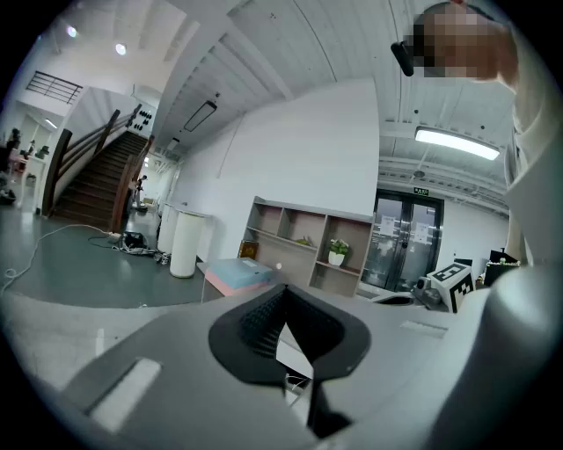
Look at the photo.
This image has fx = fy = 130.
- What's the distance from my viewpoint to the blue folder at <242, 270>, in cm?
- 70.8cm
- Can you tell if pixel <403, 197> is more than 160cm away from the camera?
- yep
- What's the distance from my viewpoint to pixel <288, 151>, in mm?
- 1160mm
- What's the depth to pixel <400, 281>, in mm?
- 2214mm
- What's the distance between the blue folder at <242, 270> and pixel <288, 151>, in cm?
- 107.5cm
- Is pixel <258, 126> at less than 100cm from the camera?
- nope
